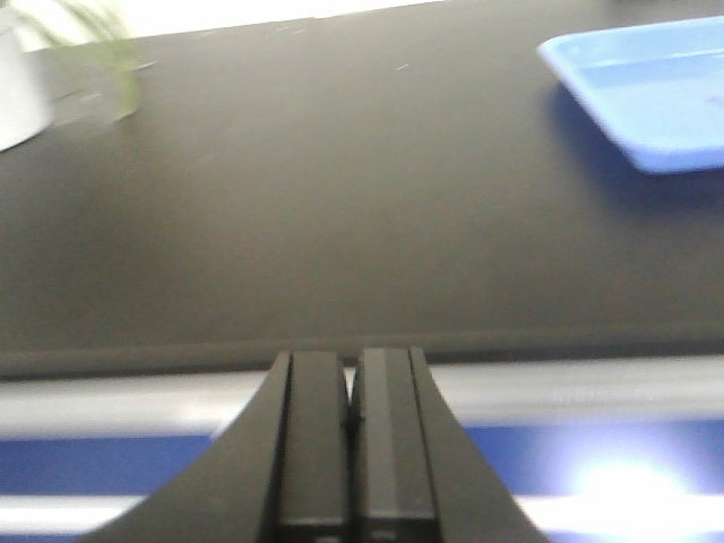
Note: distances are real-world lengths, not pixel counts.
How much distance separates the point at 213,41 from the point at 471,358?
2.306 feet

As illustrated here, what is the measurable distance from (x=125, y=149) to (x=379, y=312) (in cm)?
35.3

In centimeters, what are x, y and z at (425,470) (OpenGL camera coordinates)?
(1.1, -3.2, -8.0)

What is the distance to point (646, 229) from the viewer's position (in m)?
0.337

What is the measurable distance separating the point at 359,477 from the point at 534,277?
0.255 m

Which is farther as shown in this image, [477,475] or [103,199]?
[103,199]

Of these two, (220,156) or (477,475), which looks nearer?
(477,475)

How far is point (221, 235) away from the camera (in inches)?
15.45

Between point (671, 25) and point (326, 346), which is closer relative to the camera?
point (326, 346)

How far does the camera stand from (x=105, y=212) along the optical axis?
1.454 ft

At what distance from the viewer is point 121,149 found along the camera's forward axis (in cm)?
53.9

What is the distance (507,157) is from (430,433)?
0.372 metres

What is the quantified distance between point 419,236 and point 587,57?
1.042 feet

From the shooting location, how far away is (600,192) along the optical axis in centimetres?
37.4

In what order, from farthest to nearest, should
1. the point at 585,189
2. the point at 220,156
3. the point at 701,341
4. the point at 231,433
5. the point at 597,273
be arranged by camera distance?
the point at 220,156 > the point at 585,189 > the point at 597,273 > the point at 701,341 > the point at 231,433

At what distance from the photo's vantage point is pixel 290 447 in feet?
0.291

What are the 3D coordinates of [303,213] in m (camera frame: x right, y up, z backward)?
(-0.034, 0.025, -0.403)

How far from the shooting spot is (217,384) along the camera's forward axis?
308 mm

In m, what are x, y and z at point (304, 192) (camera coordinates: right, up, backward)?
(-0.035, 0.042, -0.426)

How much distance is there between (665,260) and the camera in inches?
12.26

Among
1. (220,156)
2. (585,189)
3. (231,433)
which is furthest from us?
(220,156)

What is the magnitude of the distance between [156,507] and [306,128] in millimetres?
481

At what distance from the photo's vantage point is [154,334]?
12.56 inches
